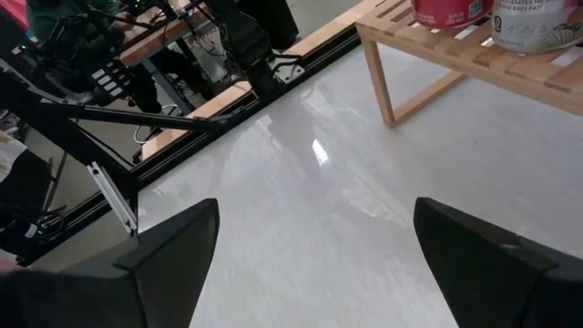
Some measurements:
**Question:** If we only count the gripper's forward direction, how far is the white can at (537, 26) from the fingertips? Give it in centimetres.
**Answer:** around 11.4 cm

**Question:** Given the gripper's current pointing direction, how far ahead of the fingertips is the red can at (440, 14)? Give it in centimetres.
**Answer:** around 17.5 cm

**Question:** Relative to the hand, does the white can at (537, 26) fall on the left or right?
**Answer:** right

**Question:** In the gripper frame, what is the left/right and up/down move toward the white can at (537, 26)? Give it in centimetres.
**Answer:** 14.9 cm to the right, 7.1 cm up

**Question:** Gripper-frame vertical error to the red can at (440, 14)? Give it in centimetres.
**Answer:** 8.6 cm up

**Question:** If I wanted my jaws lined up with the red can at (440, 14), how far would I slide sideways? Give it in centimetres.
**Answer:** 11.2 cm to the right

